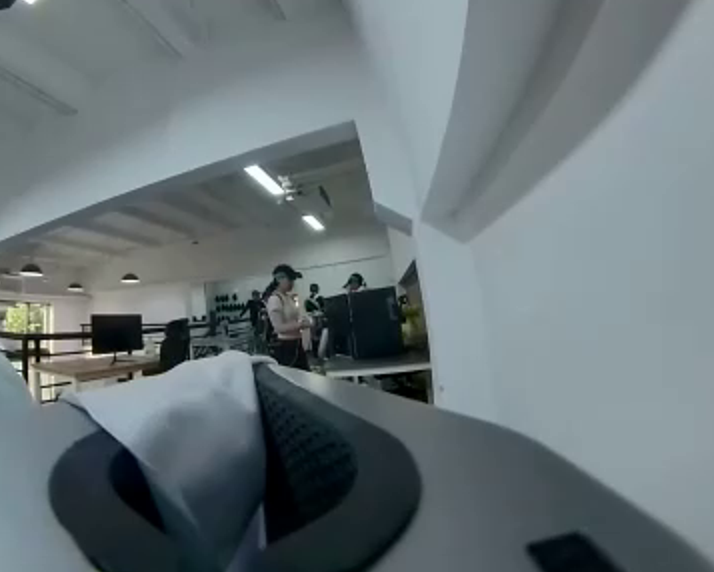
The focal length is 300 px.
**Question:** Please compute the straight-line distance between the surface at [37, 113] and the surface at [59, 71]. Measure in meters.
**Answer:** 1.015m or so.

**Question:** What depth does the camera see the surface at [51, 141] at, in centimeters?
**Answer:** About 186.2cm.

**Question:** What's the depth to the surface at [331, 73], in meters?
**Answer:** About 1.571m.

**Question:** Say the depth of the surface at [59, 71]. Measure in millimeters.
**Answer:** Estimated at 1348mm.

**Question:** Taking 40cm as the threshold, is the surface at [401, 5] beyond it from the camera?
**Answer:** yes

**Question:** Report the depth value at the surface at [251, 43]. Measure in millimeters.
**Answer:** The surface at [251, 43] sits about 1629mm away.

